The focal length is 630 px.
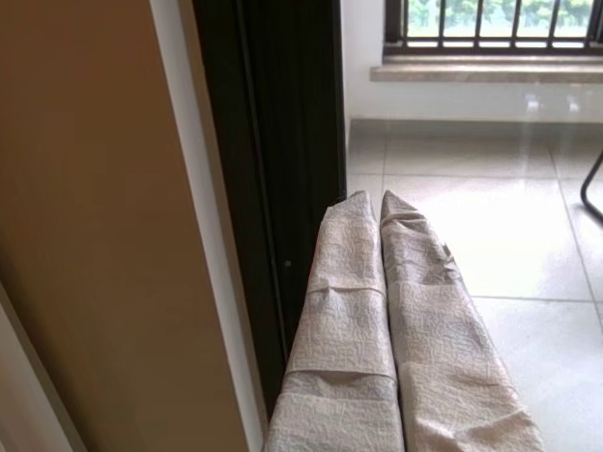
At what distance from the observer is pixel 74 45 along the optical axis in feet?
1.628

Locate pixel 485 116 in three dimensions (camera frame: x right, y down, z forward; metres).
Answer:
(0.636, -0.369, 2.153)

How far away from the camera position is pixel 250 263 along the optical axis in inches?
27.98

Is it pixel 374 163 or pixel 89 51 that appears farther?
pixel 374 163

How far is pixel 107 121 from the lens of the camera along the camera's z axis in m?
0.531

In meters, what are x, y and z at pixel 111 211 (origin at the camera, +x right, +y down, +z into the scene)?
(-0.175, -0.011, 0.591)

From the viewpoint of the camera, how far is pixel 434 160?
2.096 meters

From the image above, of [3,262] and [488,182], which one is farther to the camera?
[488,182]

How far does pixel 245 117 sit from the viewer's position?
60.3 centimetres

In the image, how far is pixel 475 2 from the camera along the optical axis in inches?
80.69

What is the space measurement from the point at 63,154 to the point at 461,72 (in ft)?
5.665

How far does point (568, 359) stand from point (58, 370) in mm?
1184

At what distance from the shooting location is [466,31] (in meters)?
2.101

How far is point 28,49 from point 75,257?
8.36 inches

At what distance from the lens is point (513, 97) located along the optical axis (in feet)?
6.891

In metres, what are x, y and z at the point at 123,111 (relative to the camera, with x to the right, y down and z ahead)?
(-0.143, -0.091, 0.521)

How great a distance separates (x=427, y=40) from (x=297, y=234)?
157.1cm

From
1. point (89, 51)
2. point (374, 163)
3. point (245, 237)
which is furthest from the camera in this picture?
point (374, 163)

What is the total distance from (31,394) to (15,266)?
0.131m

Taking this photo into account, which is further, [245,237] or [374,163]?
[374,163]

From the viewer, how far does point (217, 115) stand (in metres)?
0.594

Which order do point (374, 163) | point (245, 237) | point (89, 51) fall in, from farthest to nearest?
point (374, 163) > point (245, 237) > point (89, 51)
